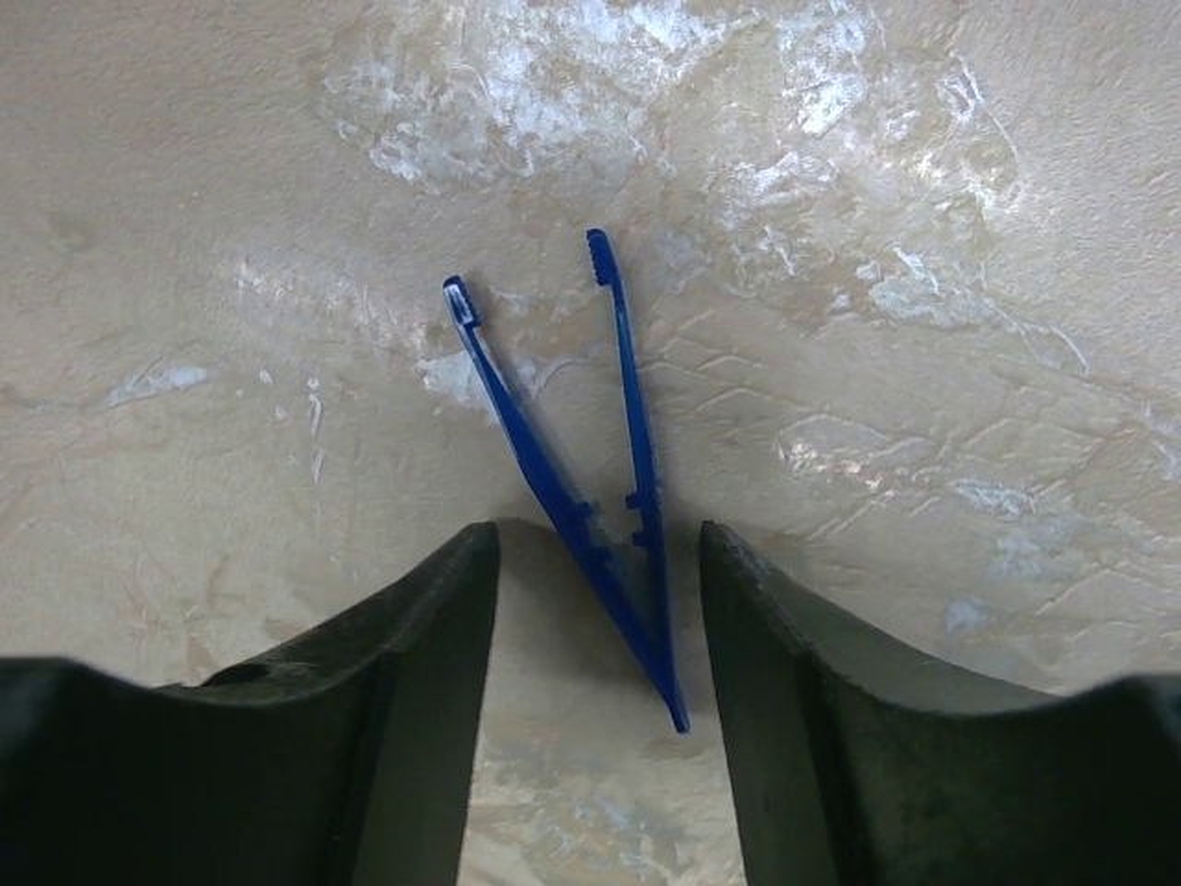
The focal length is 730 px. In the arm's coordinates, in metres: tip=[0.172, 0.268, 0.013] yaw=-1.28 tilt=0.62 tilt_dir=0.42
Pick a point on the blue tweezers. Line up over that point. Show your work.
Blue tweezers: at (641, 610)
Going straight down, the gripper lands at: (600, 535)
Gap right in the picture ≈ 0.008 m
Gap up in the picture ≈ -0.017 m
Picture right, in the arm's axes = (cos(yaw), sin(yaw)) = (cos(-1.28), sin(-1.28)) = (0.287, -0.958)
Picture up, in the arm's axes = (-sin(yaw), cos(yaw)) = (0.958, 0.287)
Move = gap right * picture right + gap up * picture up = 0.008 * (0.287, -0.958) + (-0.017) * (0.958, 0.287) = (-0.014, -0.013) m
New position = tip + move = (0.172, 0.268) + (-0.014, -0.013) = (0.158, 0.255) m
Length of the move = sqrt((-0.014)^2 + (-0.013)^2) = 0.019 m
Lined up before the move (within 0.02 m)? 0.019 < 0.02, so yes
